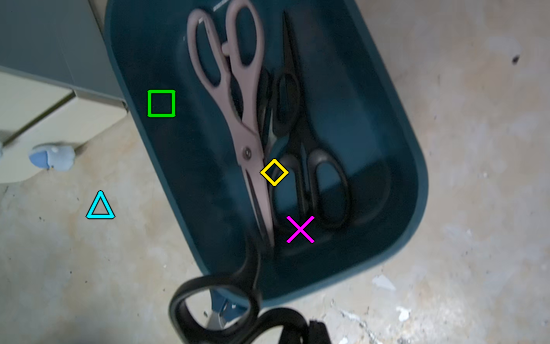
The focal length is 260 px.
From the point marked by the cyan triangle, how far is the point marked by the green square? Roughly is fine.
14 centimetres

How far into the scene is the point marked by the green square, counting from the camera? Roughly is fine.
22 centimetres

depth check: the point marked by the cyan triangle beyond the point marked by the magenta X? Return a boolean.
True

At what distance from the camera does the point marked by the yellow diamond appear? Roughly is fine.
22 centimetres

